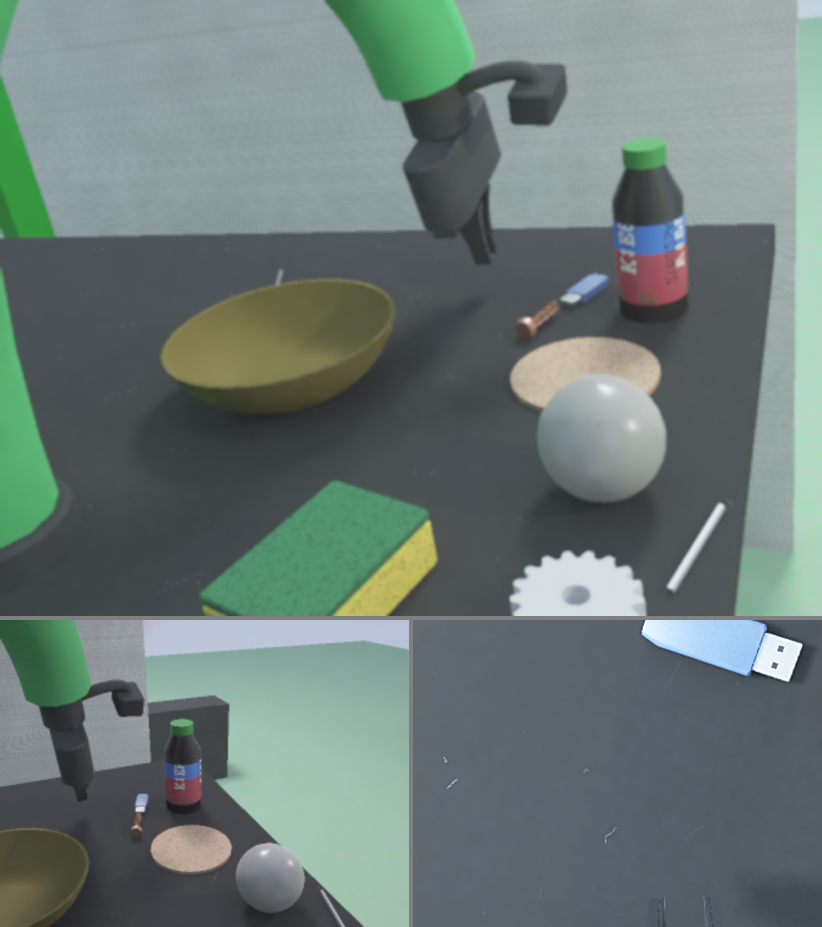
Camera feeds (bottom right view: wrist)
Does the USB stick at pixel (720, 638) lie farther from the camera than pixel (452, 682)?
No.
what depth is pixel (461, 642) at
Approx. 17.7 centimeters.
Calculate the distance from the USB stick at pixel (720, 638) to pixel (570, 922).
Approx. 11.7 centimeters.
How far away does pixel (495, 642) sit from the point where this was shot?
Approx. 17.2 centimeters.
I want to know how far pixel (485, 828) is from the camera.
Approx. 18.8 centimeters.
